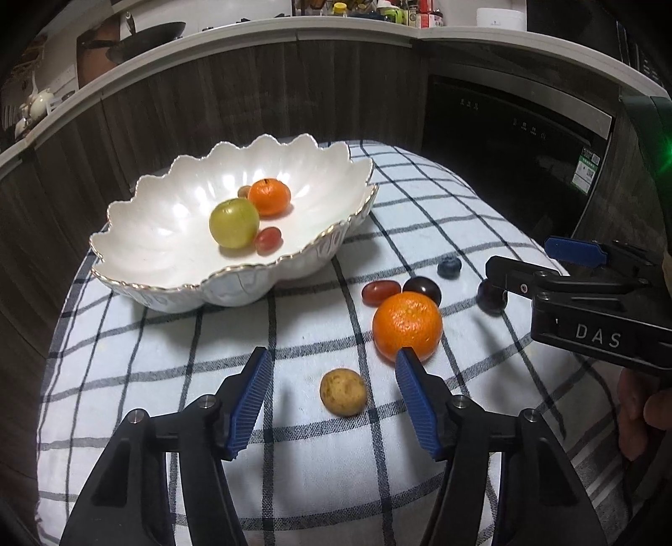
* **the point at [413, 140] depth (from camera):** 76.5 cm.
* **distance camera to the point at [491, 191]:** 54.1 cm.
* **the point at [239, 498] distance from lens:** 9.7 cm.
* **the point at [491, 191] / the point at [346, 248] distance:** 54.2 cm.
* **the point at [272, 142] depth value:** 30.3 cm.
* **the point at [346, 248] z distance from camera:** 23.6 cm.
* **the point at [463, 190] z distance from camera:** 31.0 cm.
* **depth reading for the point at [169, 140]:** 54.3 cm.
